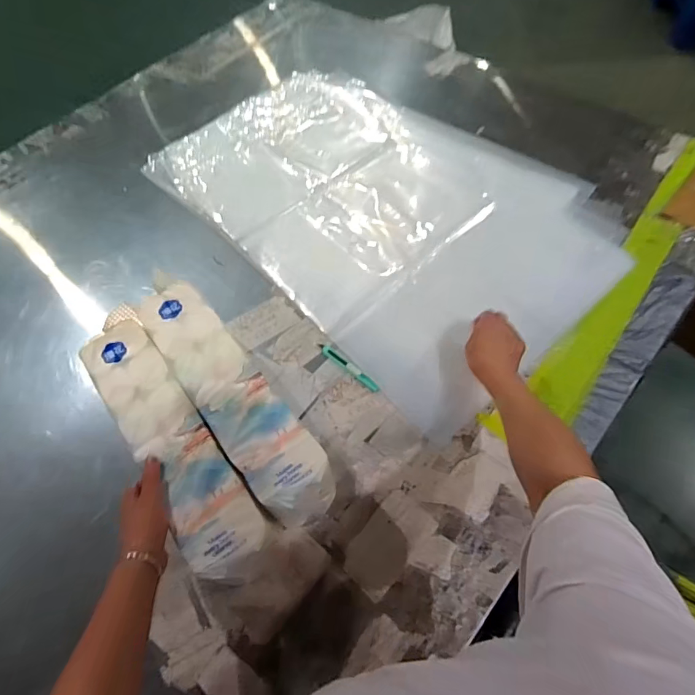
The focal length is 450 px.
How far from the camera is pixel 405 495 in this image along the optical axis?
0.627 m

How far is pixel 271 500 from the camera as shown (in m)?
0.505

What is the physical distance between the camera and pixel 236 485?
1.705 ft

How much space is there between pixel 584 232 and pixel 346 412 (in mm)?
555

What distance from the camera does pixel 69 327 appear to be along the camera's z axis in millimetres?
808

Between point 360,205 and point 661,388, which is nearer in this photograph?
point 360,205

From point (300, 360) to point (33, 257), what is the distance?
23.47 inches

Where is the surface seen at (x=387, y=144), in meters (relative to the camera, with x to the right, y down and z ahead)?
(0.089, -0.447, 0.979)

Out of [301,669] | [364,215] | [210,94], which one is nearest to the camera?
[301,669]

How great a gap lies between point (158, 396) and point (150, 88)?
3.242 ft

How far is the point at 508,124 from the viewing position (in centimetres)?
100.3

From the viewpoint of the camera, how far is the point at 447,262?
77.9cm

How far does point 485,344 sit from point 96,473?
2.037 feet

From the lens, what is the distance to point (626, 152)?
0.940m

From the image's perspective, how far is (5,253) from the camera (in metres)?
0.904

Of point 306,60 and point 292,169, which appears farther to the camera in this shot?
point 306,60

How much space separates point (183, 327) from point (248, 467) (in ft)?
0.786

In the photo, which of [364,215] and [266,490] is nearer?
[266,490]

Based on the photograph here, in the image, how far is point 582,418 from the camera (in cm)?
66.6

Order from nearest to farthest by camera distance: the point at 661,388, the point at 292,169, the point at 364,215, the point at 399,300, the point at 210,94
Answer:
the point at 399,300
the point at 364,215
the point at 292,169
the point at 210,94
the point at 661,388

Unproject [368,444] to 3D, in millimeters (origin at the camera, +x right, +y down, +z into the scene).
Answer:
(31, 145, 667)

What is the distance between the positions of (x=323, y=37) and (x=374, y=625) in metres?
1.447

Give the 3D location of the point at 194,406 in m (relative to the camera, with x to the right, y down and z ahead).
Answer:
(-0.198, 0.076, 0.577)
